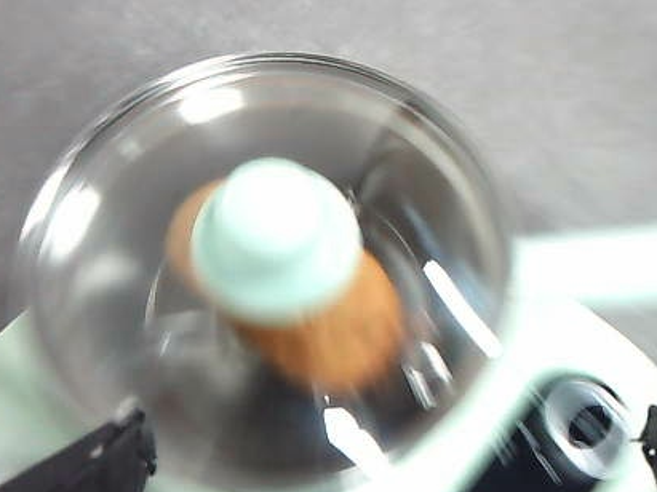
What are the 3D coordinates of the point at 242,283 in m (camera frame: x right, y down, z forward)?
(-0.025, 0.011, 0.215)

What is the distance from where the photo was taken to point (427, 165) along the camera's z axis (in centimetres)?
25.1

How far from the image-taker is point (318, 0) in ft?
1.489

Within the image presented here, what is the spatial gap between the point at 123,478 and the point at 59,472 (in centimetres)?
1.5

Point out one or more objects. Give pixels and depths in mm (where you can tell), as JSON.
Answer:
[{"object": "knob", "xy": [278, 238], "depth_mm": 204}, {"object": "potato", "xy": [333, 326]}]

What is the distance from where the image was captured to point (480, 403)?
0.304 meters

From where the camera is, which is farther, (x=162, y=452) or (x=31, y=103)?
(x=31, y=103)

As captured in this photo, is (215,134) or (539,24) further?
(539,24)

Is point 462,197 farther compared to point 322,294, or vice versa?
point 462,197

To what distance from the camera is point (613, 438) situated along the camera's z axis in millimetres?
290

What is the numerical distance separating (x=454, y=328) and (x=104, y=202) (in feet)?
0.407

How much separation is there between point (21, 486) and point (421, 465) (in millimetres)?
221

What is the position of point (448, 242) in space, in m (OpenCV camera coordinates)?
(0.041, -0.001, 0.245)

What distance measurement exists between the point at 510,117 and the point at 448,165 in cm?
19.4

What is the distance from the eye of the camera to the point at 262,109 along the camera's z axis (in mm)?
265

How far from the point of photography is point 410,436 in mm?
229

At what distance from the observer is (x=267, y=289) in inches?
8.45

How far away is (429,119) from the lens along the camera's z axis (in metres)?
0.256
